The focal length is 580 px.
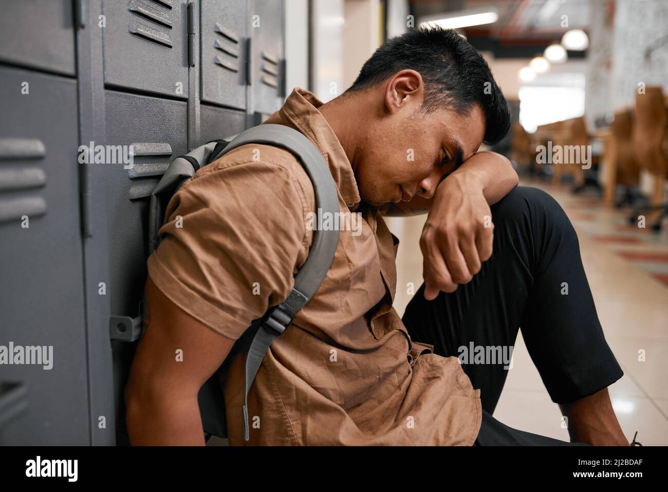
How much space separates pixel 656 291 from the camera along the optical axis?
2623 mm

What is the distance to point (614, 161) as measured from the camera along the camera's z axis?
6246mm

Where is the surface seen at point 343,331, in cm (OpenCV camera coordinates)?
(1, 12, 83)

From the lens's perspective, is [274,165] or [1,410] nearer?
[1,410]

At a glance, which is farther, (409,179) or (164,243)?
(409,179)

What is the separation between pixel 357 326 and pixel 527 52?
15.5 metres

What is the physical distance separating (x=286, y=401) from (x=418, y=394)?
230 mm

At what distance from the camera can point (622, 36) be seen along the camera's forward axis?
8438 millimetres

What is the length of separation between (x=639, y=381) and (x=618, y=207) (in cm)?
500

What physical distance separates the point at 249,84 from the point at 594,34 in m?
10.8

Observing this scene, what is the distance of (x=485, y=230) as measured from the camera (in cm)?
79

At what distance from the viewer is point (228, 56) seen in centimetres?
124

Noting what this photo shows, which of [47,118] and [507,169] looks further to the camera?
[507,169]

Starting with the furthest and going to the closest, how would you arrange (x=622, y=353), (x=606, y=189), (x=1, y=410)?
1. (x=606, y=189)
2. (x=622, y=353)
3. (x=1, y=410)

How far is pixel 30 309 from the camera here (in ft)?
2.07

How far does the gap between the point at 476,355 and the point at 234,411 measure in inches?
18.7

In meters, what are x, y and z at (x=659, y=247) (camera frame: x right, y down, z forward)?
(2.10, 0.01, 3.77)

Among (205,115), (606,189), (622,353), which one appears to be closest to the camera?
(205,115)

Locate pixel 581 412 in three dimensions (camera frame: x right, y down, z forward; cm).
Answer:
(46, 31, 108)

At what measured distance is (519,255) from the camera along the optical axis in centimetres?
103

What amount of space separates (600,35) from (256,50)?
1036 centimetres

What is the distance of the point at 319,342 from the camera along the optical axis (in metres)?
0.80

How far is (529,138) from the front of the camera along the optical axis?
12.1m
